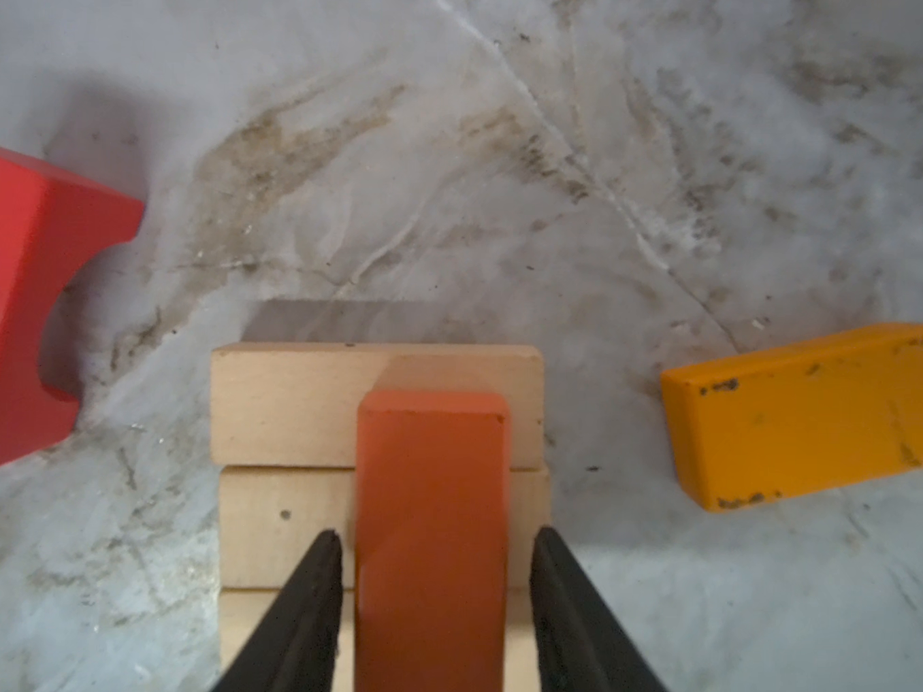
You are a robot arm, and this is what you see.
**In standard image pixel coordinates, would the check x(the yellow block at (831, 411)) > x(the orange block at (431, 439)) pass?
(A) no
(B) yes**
(B) yes

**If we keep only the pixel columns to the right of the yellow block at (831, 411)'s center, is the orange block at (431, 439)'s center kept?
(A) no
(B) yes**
(A) no

